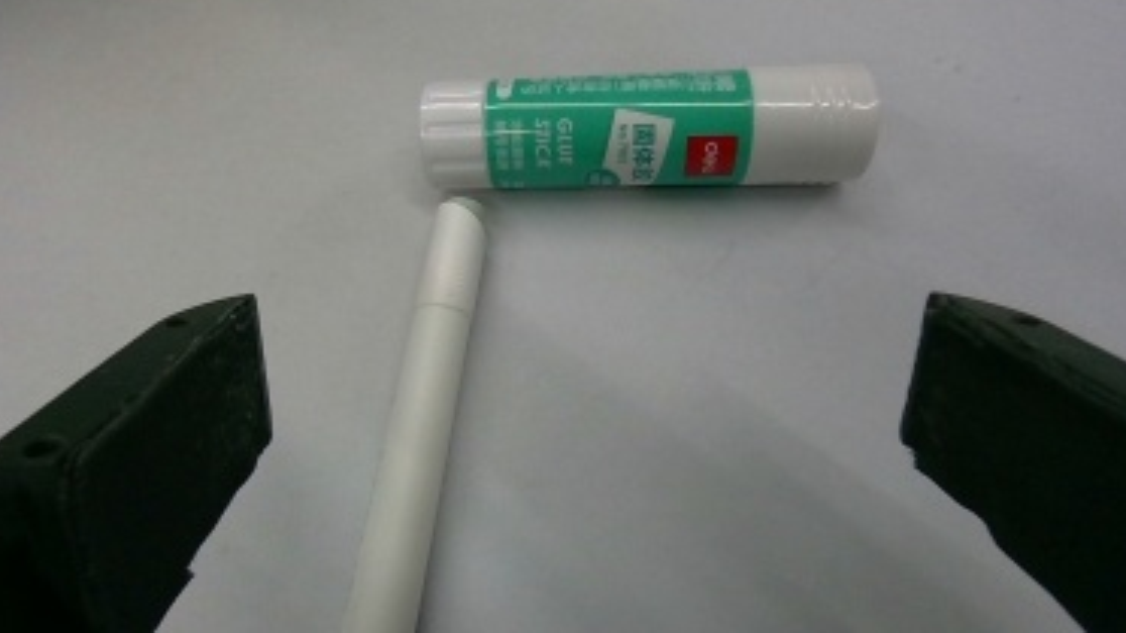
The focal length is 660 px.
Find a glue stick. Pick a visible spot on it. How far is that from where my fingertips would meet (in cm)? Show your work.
Where the fingertips would meet: at (574, 307), depth ≈ 11.2 cm
Glue stick: at (758, 125), depth ≈ 13.7 cm
Ahead = object depth - fingertip depth = 13.7 - 11.2 = 2.5 cm
Right of the fingertips ≈ 4.0 cm
Down from the fingertips ≈ -3.6 cm
Distance = sqrt(ahead^2 + right^2 + down^2) = sqrt(2.5^2 + 4.0^2 + (-3.6)^2) = 5.9 cm
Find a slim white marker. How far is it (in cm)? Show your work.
Location: (404, 473)
Edges: (393, 412), (449, 424)
Apparent span = sqrt((449 - 393)^2 + (424 - 412)^2) = 57 px
Real span ≈ 1.1 cm
Distance from the camera = focal length * real span / apparent span = 660 * 1.1 / 57 = 12.7 cm
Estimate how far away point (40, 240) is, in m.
0.17
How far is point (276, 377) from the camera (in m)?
0.14
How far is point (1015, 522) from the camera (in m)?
0.07
